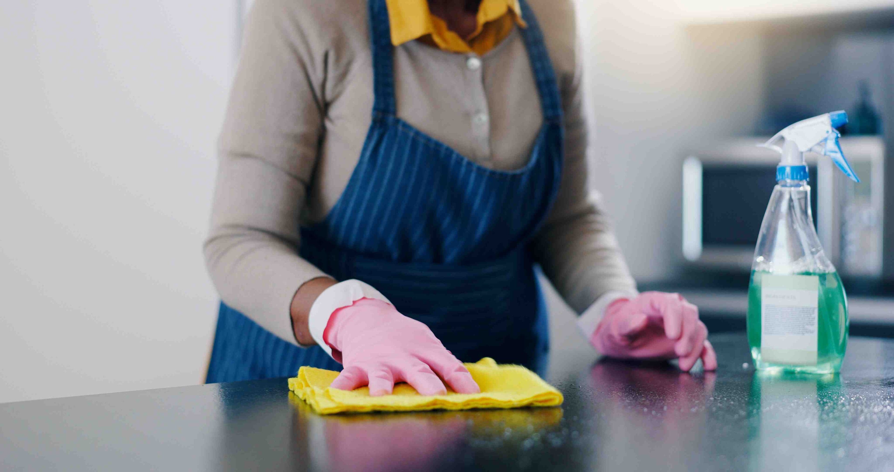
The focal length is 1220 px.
<question>Any idea how wide the spray bottle at x=797, y=263 is in meters?</question>
<answer>0.09 metres.</answer>
<question>Which is farther from the spot the photo was taken from, the yellow cleaning cloth or the spray bottle at x=797, y=263?</question>
<answer>The spray bottle.</answer>
<question>Estimate how far the spray nozzle at x=813, y=142 lies from the pink rubber glove at x=391, y=352 in the physical scene. I need it in meters.</question>
<answer>0.50 metres.</answer>
<question>Not the length, the width: how wide is the pink rubber glove at x=391, y=352 in meters?</question>
<answer>0.08 metres.</answer>
<question>How wide must the gripper open to fit around the blurred bottle in background at x=864, y=115 in meters?</question>
<answer>0.07 metres.</answer>
